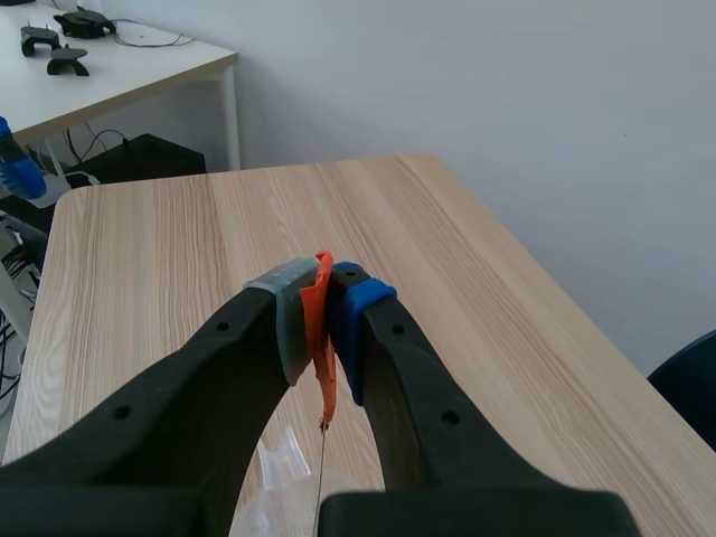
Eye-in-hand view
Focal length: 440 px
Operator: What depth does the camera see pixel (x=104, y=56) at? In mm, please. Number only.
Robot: 985
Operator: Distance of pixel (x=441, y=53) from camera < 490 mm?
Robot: No
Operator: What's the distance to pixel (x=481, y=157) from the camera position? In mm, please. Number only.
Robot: 993
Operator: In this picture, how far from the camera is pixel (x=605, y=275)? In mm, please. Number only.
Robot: 1033
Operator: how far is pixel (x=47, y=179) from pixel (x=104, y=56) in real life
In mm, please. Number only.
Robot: 319
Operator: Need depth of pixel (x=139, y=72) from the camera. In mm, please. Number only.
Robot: 935
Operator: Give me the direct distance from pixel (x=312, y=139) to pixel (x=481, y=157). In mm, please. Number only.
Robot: 447
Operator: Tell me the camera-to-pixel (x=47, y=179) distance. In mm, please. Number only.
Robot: 1027
